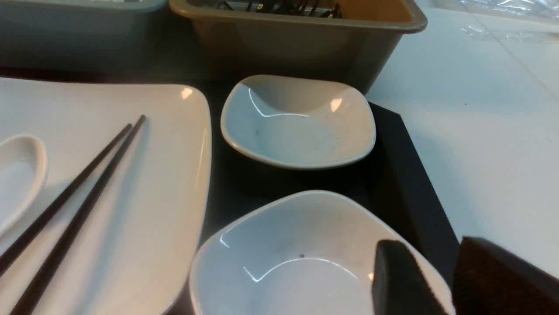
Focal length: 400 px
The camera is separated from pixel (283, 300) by 23.1 cm.
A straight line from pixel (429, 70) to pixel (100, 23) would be 36.5 cm long.
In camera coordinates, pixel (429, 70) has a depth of 48.9 cm.
